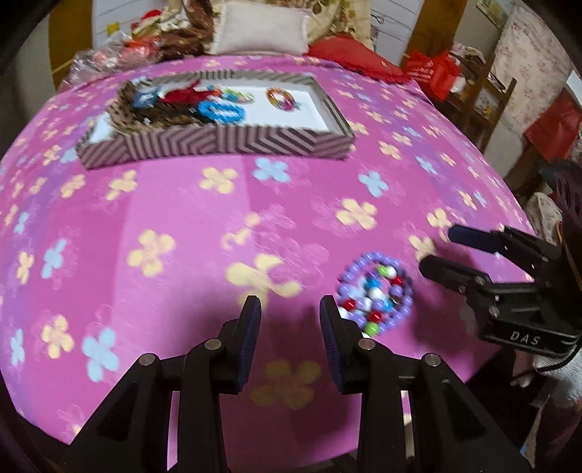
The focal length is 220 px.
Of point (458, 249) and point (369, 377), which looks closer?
point (369, 377)

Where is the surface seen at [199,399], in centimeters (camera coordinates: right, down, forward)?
(-2.7, 4.5, 5.0)

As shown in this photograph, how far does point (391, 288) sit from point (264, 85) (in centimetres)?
38.1

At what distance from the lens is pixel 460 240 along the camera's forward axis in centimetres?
16.4

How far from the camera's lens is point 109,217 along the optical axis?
15.3 cm

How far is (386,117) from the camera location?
1.193 ft

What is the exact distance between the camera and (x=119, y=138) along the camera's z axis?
6.23 inches

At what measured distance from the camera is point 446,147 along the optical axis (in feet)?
1.208

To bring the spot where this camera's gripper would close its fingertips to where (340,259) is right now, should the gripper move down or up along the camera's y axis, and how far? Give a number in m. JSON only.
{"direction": "up", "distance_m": 0.023}

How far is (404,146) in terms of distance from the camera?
308 mm

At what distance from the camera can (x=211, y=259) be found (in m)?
0.153

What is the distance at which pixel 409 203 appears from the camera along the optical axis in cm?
22.7

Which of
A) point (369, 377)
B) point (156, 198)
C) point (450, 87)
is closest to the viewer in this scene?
point (369, 377)

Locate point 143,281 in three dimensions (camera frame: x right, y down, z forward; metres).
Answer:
(-0.106, 0.026, 0.134)

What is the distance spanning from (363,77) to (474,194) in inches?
20.86

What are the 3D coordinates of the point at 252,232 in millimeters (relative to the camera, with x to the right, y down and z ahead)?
(-30, -9, 171)

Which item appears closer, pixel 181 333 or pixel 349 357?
pixel 349 357

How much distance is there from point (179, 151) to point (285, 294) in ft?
0.584

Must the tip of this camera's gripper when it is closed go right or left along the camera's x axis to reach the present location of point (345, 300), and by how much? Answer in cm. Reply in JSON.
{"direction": "right", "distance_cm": 3.6}

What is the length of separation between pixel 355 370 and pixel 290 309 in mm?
80

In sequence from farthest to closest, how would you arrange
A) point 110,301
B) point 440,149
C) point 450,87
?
1. point 450,87
2. point 440,149
3. point 110,301

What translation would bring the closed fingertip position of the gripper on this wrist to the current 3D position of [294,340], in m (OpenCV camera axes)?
(0.002, 0.026, 0.004)

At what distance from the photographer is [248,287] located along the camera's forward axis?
14.8 cm

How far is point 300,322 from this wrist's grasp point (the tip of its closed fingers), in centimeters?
2.0

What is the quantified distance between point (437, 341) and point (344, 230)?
129 millimetres

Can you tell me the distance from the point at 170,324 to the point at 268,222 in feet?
0.353

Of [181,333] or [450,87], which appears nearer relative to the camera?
[181,333]
